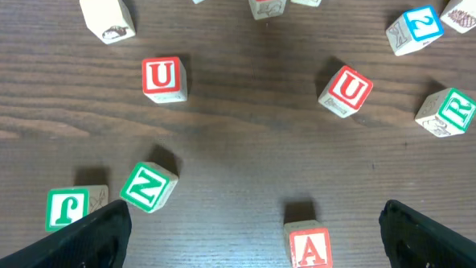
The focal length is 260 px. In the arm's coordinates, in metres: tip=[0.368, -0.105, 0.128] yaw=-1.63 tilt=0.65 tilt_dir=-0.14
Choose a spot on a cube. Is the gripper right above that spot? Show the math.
Cube: at (420, 26)
Spot straight below the gripper: (241, 192)
Gap right in the picture ≈ 0.155 m
Gap up in the picture ≈ 0.143 m
Picture right, in the arm's axes = (cos(yaw), sin(yaw)) = (cos(-1.63), sin(-1.63)) = (-0.059, -0.998)
Picture up, in the arm's axes = (-sin(yaw), cos(yaw)) = (0.998, -0.059)
Move = gap right × picture right + gap up × picture up = 0.155 × (-0.059, -0.998) + 0.143 × (0.998, -0.059) = (0.134, -0.163) m
New position = tip + move = (0.368, -0.105) + (0.134, -0.163) = (0.502, -0.268) m
Distance to move = √(0.134² + (-0.163)²) = 0.211 m
Lined up (within 0.02 m)? 0.211 ≥ 0.02, so no
